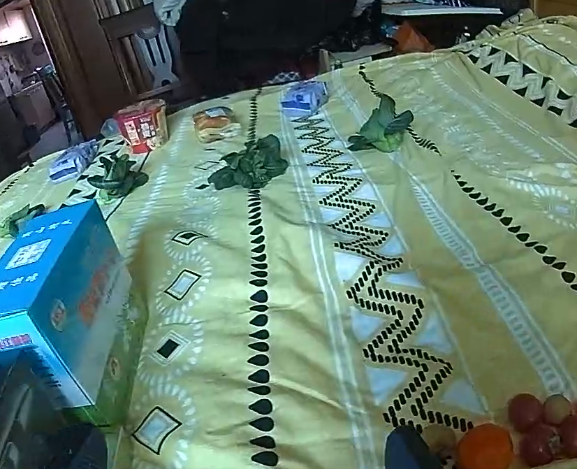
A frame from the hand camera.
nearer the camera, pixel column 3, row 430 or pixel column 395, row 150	pixel column 3, row 430
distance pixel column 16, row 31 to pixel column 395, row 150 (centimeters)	543
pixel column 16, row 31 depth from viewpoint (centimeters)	411
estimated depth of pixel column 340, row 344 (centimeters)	37
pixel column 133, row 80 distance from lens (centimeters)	190
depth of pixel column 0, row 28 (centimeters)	401
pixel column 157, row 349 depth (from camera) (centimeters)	40
